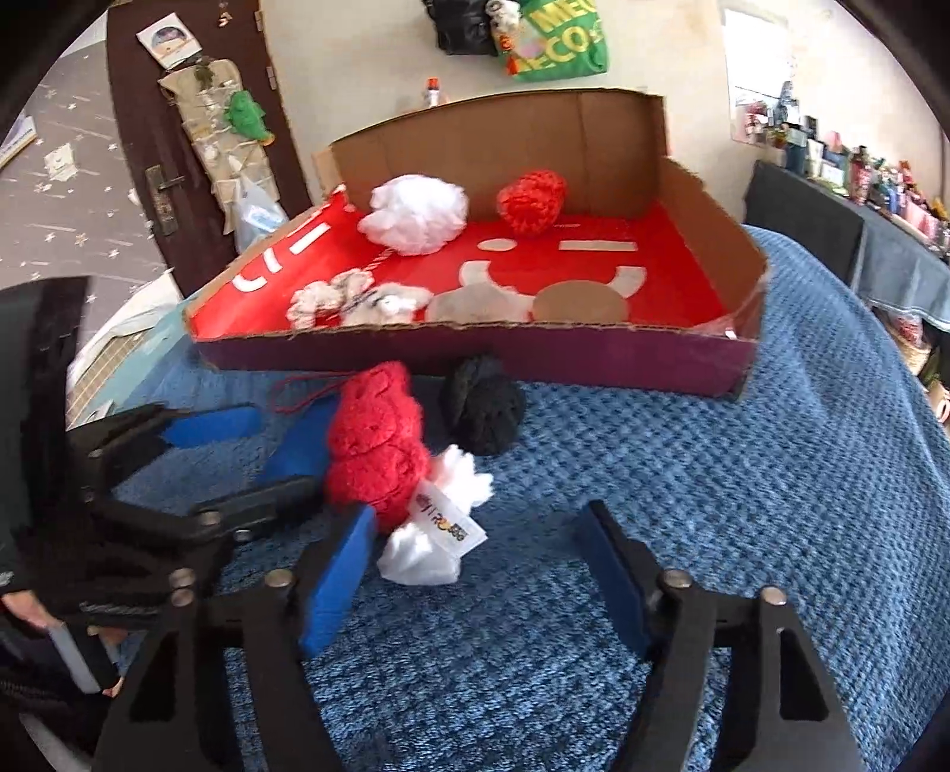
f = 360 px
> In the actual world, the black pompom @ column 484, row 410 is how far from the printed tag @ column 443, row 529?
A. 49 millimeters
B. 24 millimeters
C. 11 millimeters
A.
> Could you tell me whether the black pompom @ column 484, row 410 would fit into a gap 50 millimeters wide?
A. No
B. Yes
B.
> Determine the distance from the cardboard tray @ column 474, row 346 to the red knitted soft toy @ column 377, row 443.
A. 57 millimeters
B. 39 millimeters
A.
